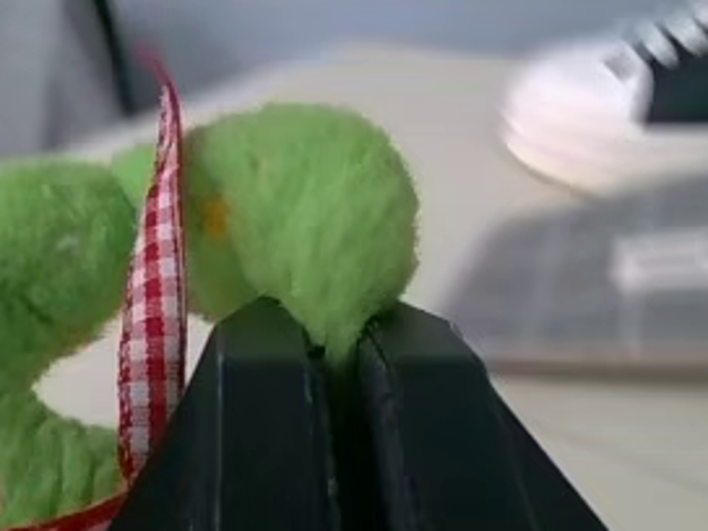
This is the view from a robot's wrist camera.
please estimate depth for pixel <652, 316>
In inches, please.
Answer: 15.3in or so.
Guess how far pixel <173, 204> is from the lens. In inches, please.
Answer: Pixel <173, 204> sits about 4.0in away.
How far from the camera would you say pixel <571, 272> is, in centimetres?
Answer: That's 42.3cm.
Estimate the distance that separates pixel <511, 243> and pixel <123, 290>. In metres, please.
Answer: Close to 0.366m.
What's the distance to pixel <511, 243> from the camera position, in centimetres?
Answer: 46.4cm, roughly.
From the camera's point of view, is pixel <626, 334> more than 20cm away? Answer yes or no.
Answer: yes
